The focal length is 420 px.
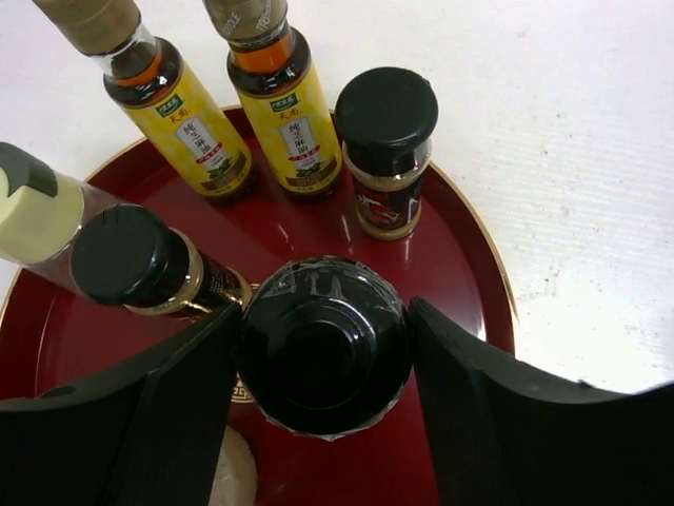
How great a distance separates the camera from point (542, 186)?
25.6 centimetres

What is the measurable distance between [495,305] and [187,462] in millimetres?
173

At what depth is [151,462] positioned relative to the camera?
8.2 cm

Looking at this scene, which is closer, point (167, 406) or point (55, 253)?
point (167, 406)

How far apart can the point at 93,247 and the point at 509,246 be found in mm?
217

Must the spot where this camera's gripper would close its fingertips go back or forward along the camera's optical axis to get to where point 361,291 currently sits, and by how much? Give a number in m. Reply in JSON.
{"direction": "back", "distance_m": 0.021}

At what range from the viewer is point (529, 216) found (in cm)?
25.2

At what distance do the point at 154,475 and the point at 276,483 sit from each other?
0.161m

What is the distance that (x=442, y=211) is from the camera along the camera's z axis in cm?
25.0

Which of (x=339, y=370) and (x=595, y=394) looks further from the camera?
(x=339, y=370)

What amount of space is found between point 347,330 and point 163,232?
88mm

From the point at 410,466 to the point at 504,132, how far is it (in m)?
0.212

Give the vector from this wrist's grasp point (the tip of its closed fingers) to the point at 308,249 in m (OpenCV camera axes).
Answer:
(-0.014, -0.024, 0.112)

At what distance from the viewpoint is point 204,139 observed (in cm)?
21.6

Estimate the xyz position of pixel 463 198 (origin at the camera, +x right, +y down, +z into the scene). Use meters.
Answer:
(0.070, -0.032, 0.232)

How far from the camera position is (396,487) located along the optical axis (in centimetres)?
21.5

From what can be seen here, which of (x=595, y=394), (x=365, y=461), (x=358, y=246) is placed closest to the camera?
(x=595, y=394)

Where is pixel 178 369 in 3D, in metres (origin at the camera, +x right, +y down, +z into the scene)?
(-0.037, 0.026, 0.096)

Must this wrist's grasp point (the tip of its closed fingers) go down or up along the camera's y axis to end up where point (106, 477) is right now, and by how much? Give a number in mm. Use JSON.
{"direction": "down", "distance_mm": 17}

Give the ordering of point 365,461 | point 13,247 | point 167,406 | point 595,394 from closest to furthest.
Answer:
1. point 595,394
2. point 167,406
3. point 13,247
4. point 365,461

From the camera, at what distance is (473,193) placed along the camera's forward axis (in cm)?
26.1

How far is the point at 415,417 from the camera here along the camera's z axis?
223 mm

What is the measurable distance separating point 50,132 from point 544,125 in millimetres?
367

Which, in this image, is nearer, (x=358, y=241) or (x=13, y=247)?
(x=13, y=247)

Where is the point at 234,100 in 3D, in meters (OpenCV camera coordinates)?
(-0.078, -0.116, 0.307)

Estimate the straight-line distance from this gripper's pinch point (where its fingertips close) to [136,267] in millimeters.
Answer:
73

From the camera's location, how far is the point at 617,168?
0.831ft
